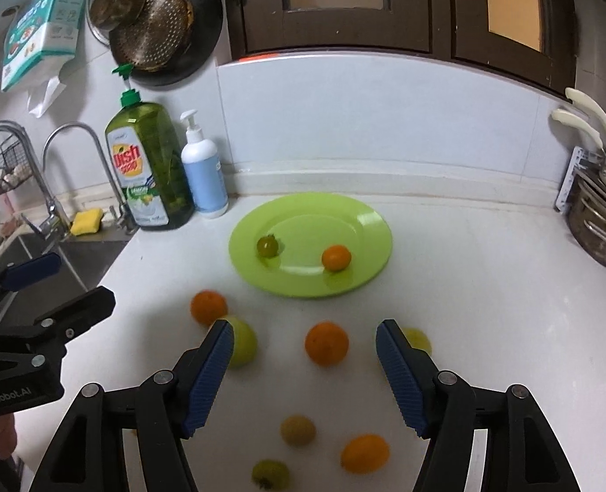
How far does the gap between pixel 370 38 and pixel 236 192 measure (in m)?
0.38

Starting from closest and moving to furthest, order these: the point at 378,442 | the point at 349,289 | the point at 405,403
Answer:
1. the point at 405,403
2. the point at 378,442
3. the point at 349,289

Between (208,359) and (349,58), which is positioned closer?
(208,359)

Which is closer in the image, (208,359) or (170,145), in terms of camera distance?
(208,359)

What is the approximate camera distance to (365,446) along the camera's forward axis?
0.509ft

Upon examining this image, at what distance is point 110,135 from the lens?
0.31 meters

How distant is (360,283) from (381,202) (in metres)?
0.21

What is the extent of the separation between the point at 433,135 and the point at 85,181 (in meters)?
0.80

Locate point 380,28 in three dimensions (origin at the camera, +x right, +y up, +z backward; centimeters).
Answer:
(13.5, 38.0, -34.6)

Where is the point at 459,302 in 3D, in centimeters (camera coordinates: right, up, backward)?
(18.7, -6.7, -28.0)

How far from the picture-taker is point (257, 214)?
16.35 inches

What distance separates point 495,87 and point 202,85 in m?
0.51

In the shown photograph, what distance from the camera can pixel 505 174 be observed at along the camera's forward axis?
42.0cm

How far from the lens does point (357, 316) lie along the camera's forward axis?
282mm

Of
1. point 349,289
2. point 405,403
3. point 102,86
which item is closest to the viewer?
point 405,403

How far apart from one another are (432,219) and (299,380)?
1.072 feet

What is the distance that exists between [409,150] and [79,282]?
0.69 m

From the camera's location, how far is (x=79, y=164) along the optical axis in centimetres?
48.6

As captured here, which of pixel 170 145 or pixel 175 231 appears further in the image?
pixel 175 231

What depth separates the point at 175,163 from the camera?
1.295 ft

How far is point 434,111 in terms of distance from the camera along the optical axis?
37.7cm

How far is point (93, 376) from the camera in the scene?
22.1cm

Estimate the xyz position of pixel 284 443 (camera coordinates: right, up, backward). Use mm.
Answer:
(-16, -165, -184)
